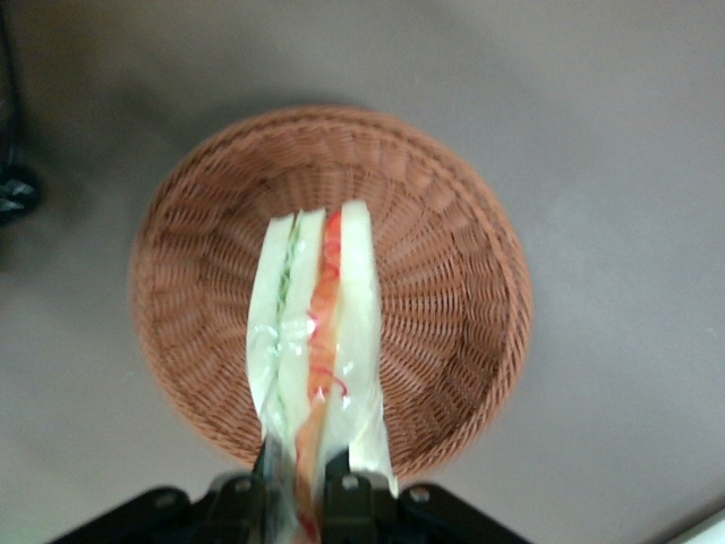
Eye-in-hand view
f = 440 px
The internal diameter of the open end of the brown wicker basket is 263 mm.
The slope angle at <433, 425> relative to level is 54 degrees.
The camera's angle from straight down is 16 degrees.
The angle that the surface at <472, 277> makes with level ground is 64 degrees.
